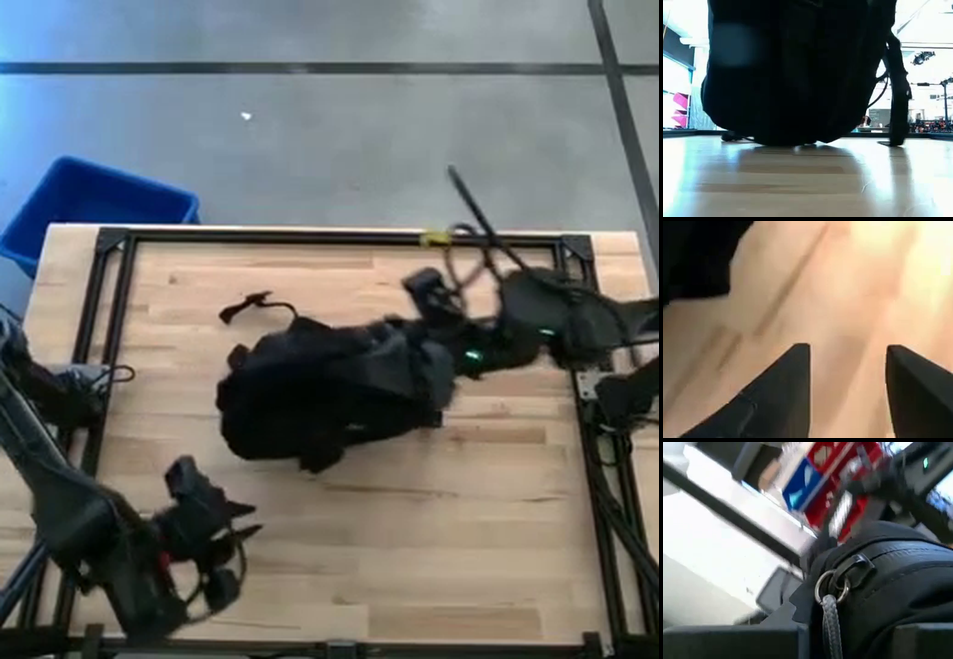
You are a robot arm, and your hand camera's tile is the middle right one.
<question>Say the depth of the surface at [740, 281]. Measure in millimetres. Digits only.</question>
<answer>390</answer>
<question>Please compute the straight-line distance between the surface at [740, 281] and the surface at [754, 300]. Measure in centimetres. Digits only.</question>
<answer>2.5</answer>
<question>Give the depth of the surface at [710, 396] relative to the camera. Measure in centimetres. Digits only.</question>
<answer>34.1</answer>
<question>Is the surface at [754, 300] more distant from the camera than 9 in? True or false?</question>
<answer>true</answer>
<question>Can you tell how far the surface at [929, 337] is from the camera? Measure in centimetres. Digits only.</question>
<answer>38.6</answer>
